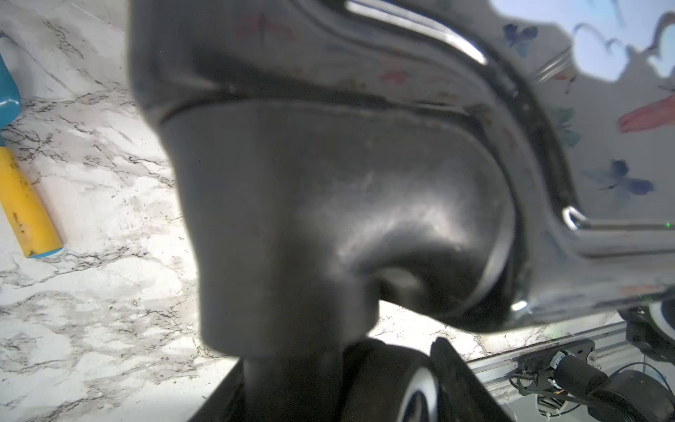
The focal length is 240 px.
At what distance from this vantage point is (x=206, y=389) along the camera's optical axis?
30.8 cm

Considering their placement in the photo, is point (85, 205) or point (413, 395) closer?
point (413, 395)

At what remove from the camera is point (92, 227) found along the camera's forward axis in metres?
0.260

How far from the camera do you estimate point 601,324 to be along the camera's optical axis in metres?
0.530

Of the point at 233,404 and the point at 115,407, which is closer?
the point at 233,404

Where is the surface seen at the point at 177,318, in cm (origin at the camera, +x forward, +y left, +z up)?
(29.0, 20.0, -12.1)

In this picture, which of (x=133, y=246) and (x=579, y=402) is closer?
(x=133, y=246)

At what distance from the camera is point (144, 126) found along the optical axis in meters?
0.263

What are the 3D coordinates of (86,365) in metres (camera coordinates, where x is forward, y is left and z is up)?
(0.269, 0.290, -0.162)

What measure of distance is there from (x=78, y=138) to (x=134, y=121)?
55 millimetres

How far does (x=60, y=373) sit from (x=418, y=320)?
461 millimetres

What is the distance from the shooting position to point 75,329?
10.36 inches

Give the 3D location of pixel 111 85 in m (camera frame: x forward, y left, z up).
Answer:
(0.253, 0.245, 0.129)

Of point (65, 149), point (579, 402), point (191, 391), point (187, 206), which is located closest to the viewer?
point (187, 206)

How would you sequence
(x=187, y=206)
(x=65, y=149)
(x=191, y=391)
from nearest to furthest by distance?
(x=187, y=206) < (x=65, y=149) < (x=191, y=391)

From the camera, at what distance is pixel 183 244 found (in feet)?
0.935

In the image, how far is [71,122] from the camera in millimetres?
247

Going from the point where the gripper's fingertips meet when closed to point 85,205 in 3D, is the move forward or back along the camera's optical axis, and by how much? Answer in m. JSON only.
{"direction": "forward", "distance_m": 0.161}

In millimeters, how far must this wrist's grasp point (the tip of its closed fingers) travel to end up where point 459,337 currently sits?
415

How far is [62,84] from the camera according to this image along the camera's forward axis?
24.2cm

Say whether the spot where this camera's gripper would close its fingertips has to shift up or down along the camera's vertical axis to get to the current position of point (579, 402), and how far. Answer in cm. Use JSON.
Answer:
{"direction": "down", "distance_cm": 25.8}

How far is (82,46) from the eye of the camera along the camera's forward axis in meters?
0.243

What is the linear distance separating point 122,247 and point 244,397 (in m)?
0.302

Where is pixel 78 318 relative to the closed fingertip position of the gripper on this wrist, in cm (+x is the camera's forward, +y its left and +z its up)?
(16.8, 29.2, -5.9)

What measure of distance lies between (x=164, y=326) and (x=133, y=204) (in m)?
0.141

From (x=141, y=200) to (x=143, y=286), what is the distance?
3.74 inches

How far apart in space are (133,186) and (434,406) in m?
0.337
